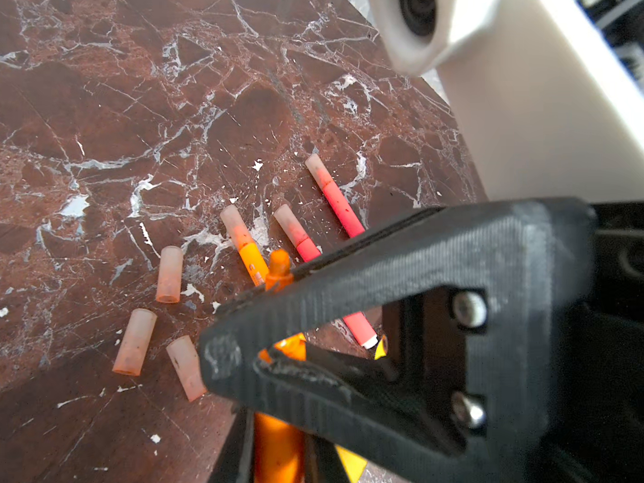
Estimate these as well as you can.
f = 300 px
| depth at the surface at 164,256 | 0.205 m |
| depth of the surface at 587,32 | 0.069 m |
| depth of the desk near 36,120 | 0.213 m |
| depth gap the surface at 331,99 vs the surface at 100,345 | 0.238 m |
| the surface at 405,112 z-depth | 0.480 m |
